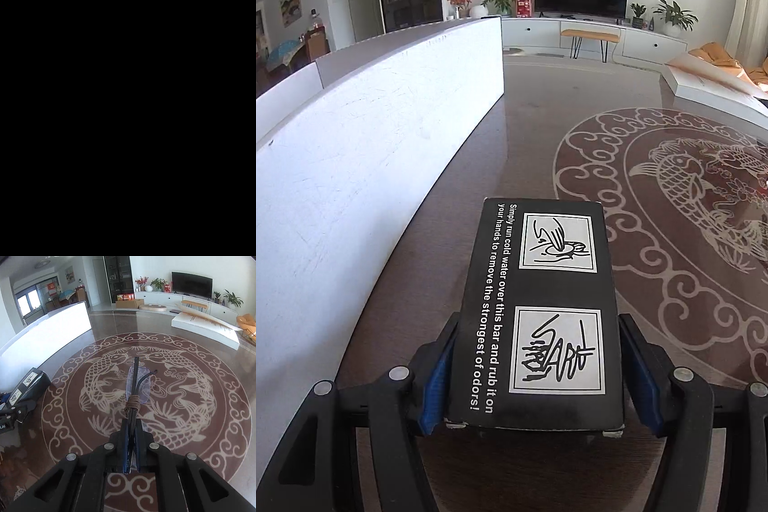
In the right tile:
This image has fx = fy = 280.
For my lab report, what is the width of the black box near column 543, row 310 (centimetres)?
I'd say 5.6 cm.
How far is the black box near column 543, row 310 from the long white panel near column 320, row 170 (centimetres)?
My estimate is 10.7 cm.
